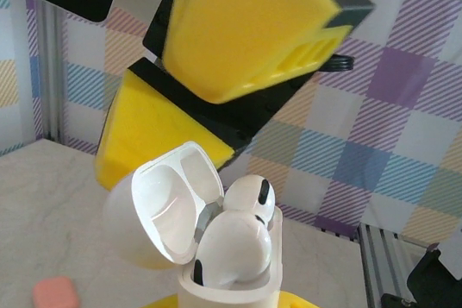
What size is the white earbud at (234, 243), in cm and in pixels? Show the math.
True size ≈ 1.4 cm
Edge pixels: (229, 284), (239, 210)
Apparent size = √((239 - 229)² + (284 - 210)²) = 75 px
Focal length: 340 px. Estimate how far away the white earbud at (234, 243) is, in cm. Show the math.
Distance from the camera = focal length · true size / apparent size = 340 · 1.4 / 75 = 6.3 cm
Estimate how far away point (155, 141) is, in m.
0.124
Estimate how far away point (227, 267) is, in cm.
6.4
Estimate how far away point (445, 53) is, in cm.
56.0
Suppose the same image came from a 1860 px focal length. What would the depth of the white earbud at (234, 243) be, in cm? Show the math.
Distance from the camera = focal length · true size / apparent size = 1860 · 1.4 / 75 = 34.7 cm
